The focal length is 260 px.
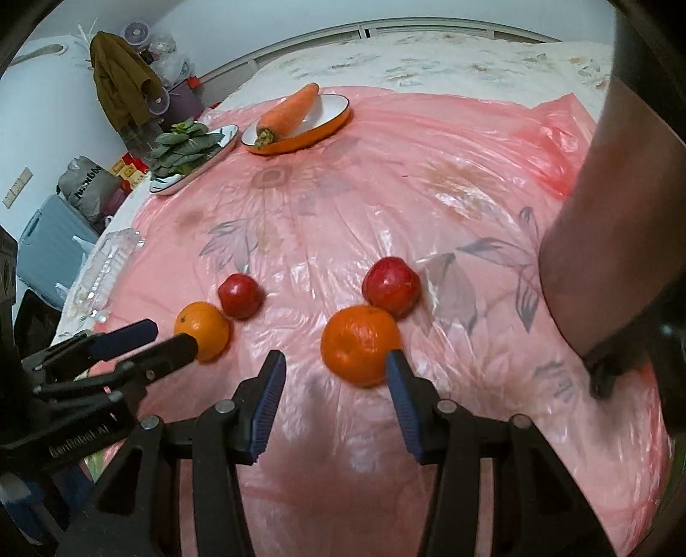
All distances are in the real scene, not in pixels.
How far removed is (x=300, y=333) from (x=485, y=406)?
12.3cm

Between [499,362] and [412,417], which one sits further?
[499,362]

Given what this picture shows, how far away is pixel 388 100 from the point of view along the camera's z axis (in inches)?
12.07

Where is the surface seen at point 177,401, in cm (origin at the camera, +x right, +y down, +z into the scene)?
(-12.3, 8.9, 16.5)

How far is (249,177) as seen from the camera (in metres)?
0.285

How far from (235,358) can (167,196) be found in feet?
1.106

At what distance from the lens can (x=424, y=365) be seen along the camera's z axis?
0.451 feet

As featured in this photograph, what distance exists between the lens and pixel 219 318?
17.6 centimetres

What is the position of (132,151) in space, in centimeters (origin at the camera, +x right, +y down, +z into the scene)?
(-139.1, -93.1, 121.4)

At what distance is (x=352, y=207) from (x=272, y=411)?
0.170 metres

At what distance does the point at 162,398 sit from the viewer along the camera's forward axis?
16.9 centimetres

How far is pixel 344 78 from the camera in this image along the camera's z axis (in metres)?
0.438

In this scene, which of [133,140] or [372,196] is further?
[133,140]

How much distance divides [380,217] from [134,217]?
451 mm

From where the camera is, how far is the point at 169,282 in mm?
228

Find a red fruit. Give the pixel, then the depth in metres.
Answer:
[391,288], 0.147 metres

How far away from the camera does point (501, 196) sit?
0.184 meters

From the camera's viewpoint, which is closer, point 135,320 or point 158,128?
point 135,320
